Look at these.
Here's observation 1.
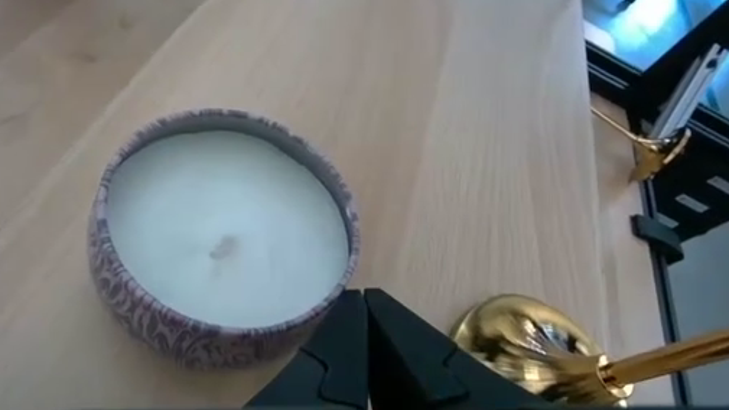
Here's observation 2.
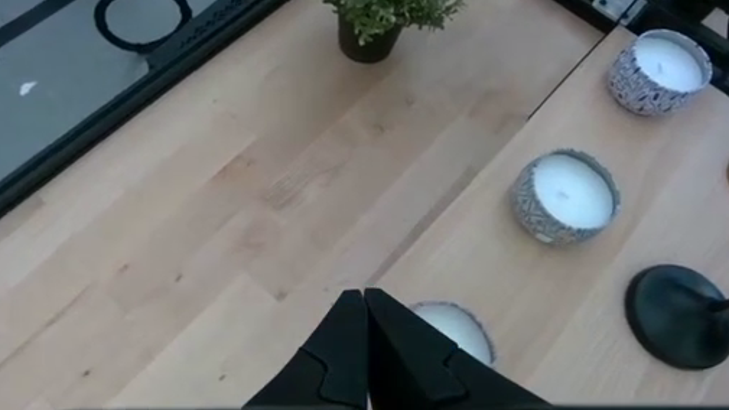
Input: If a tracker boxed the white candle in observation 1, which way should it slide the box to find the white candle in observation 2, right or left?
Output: right
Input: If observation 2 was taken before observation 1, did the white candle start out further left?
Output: no
